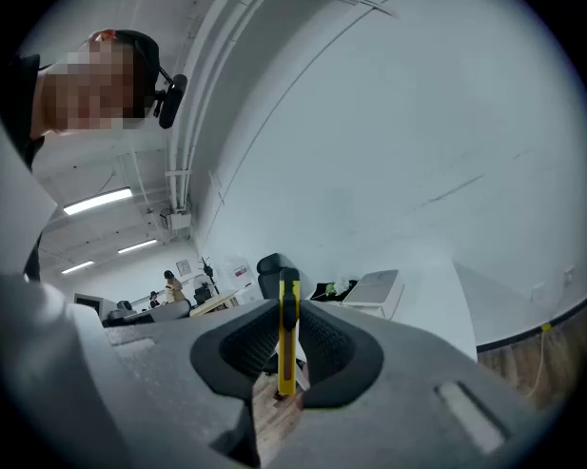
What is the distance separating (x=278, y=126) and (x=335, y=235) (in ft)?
3.100

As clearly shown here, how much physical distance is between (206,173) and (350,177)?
2.375 m

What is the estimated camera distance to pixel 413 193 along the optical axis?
0.563 m

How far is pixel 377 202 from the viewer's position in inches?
27.31

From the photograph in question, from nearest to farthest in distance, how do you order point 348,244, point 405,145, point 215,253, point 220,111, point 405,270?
point 405,145 < point 405,270 < point 348,244 < point 220,111 < point 215,253

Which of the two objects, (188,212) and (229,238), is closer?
(229,238)

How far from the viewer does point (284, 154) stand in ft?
3.295

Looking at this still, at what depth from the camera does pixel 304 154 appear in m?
0.898

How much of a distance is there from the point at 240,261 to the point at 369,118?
199.5cm

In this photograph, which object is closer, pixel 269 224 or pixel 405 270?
pixel 405 270

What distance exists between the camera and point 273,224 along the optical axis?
1.294 m

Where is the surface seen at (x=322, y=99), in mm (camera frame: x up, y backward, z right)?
(851, -693, 184)

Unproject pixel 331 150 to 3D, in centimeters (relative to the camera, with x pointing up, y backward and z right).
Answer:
(50.2, -77.5, 23.0)

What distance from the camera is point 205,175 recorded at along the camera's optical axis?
84.94 inches

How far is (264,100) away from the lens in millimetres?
969

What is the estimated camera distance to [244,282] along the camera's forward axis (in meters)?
1.810

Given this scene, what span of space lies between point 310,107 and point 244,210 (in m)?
1.191

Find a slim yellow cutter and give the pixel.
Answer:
(286, 346)
